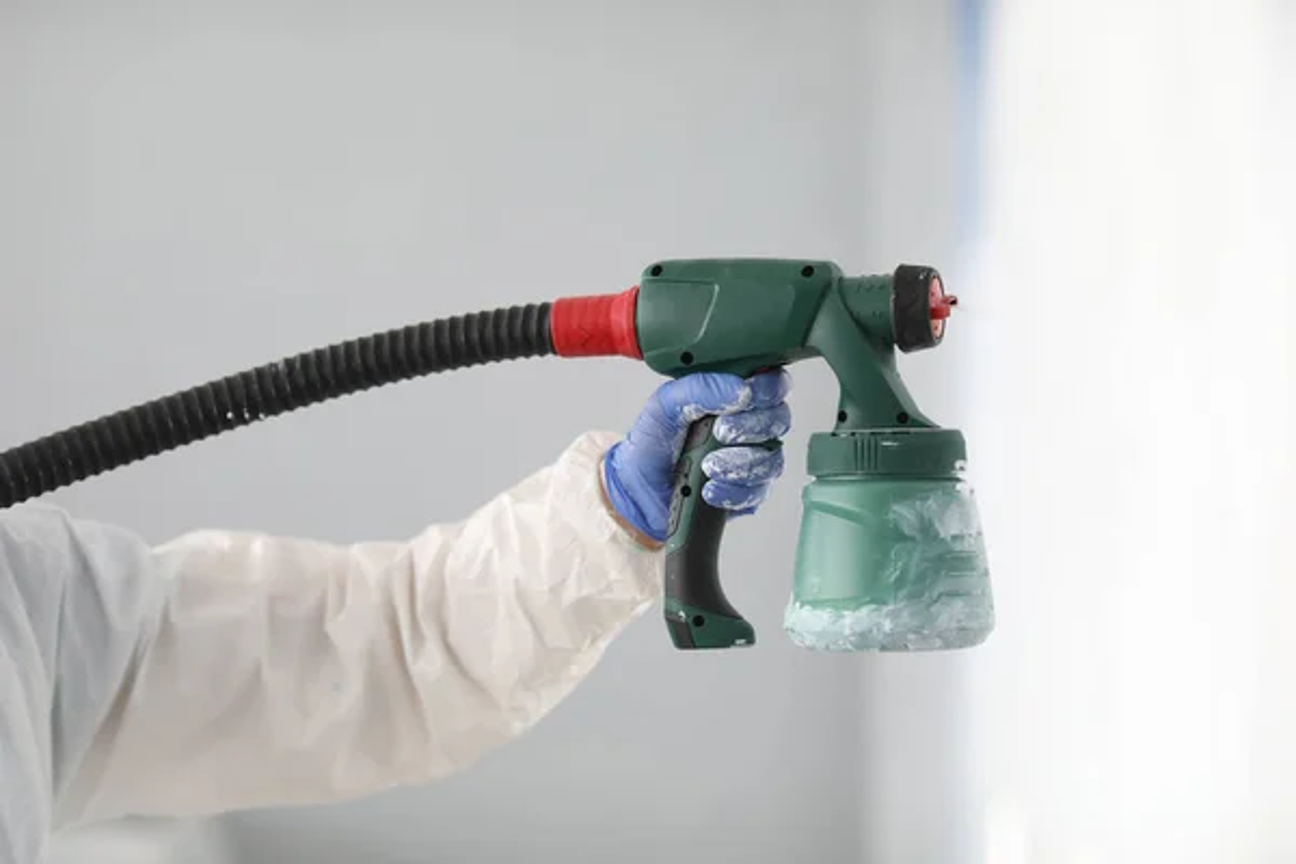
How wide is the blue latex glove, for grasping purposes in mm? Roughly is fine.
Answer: 92 mm
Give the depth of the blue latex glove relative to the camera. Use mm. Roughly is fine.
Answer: 1177 mm
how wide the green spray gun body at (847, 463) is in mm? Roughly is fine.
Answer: 238 mm
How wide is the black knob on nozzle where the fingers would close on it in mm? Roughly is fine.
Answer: 48 mm
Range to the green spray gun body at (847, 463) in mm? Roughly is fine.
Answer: 1072 mm
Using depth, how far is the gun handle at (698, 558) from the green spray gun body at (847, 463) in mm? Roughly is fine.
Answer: 145 mm
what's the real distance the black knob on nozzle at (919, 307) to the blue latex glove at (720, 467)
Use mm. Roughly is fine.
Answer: 168 mm
